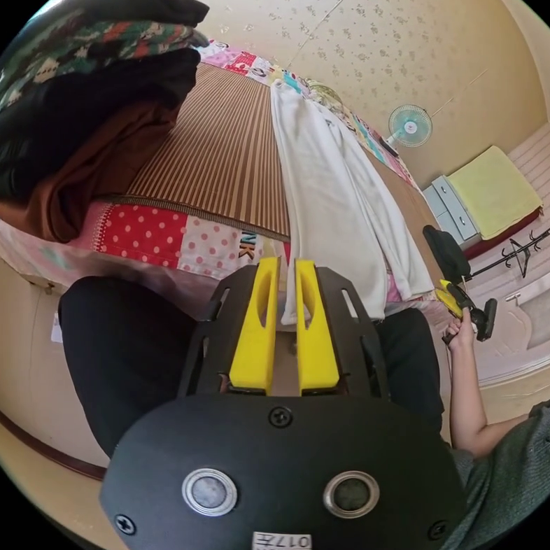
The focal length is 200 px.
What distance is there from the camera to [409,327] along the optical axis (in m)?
0.60

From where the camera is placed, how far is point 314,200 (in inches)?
20.07

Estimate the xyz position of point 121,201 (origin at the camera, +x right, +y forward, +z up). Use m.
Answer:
(-0.285, 0.285, 0.129)

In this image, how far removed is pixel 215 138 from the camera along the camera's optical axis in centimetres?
43.7

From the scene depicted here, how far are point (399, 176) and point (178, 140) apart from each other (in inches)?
63.32

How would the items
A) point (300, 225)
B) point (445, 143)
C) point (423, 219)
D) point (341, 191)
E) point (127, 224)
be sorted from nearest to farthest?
point (127, 224) < point (300, 225) < point (341, 191) < point (423, 219) < point (445, 143)

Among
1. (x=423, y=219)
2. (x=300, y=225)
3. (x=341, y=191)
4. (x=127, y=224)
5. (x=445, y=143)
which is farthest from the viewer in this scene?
(x=445, y=143)

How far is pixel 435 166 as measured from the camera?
6.682 ft

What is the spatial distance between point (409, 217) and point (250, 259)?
1.10m

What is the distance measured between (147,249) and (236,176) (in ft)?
0.83

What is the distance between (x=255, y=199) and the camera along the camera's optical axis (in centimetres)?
41.7

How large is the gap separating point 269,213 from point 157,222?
9.04 inches

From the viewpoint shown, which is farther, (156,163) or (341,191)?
(341,191)

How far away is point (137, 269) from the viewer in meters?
0.32

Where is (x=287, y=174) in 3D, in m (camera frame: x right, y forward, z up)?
(0.030, 0.492, 0.271)

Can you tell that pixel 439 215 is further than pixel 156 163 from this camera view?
Yes

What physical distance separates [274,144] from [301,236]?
36.7 centimetres

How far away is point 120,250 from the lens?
0.28m

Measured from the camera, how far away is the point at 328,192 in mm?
564

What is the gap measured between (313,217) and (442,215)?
289.1 centimetres

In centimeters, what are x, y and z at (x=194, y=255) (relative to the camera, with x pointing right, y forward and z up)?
(-14.3, 33.7, 3.4)

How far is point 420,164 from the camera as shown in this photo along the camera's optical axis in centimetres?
206.8

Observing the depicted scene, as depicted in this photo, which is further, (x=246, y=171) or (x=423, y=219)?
(x=423, y=219)
